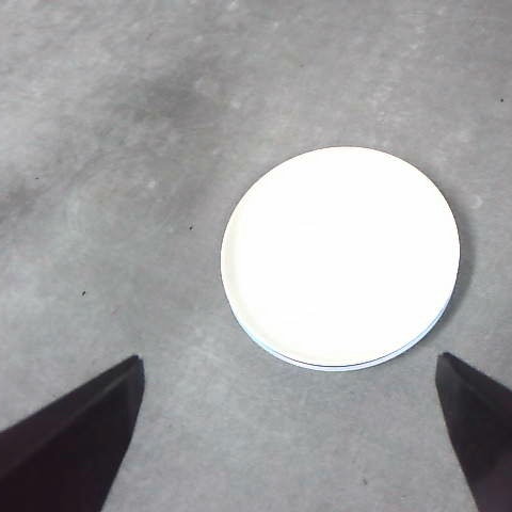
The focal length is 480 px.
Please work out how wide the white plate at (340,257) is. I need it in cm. 20.6 cm
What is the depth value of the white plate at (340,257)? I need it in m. 0.435 m
